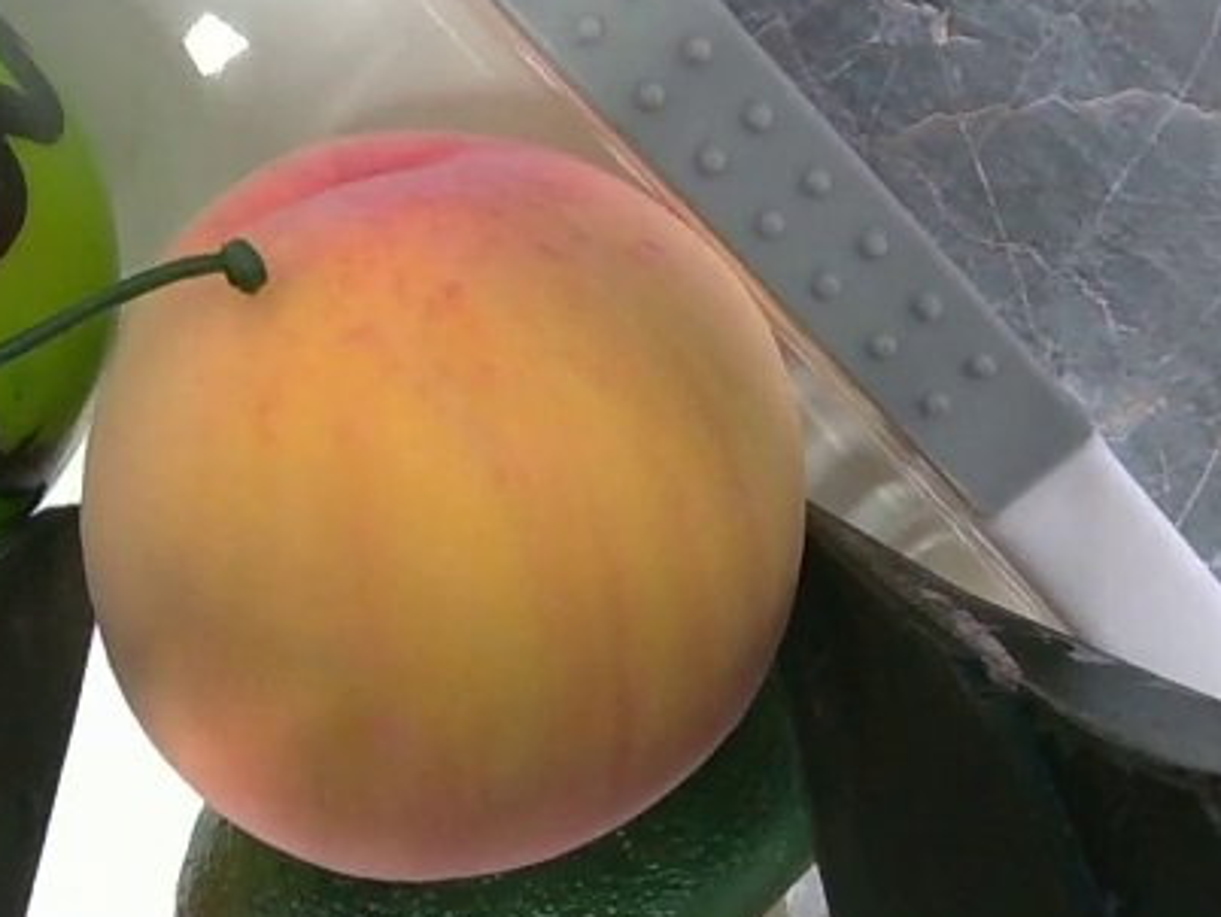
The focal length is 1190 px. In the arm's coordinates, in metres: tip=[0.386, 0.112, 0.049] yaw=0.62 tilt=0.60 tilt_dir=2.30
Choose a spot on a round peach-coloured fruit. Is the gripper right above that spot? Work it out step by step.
Round peach-coloured fruit: pixel (438, 514)
Going straight down, the gripper lands at: (421, 527)
Error right in the picture ≈ 0.006 m
Error up in the picture ≈ 0.020 m
Picture right, in the arm's axes = (cos(yaw), sin(yaw)) = (cos(0.62), sin(0.62)) = (0.814, 0.581)
Picture up, in the arm's axes = (-sin(yaw), cos(yaw)) = (-0.581, 0.814)
Move = error right × picture right + error up × picture up = 0.006 × (0.814, 0.581) + 0.020 × (-0.581, 0.814) = (-0.007, 0.020) m
Target = tip + move = (0.386, 0.112) + (-0.007, 0.020) = (0.379, 0.132) m
Distance to move = √((-0.007)² + 0.020²) = 0.021 m
Lined up (within 0.02 m)? 0.021 ≥ 0.02, so no
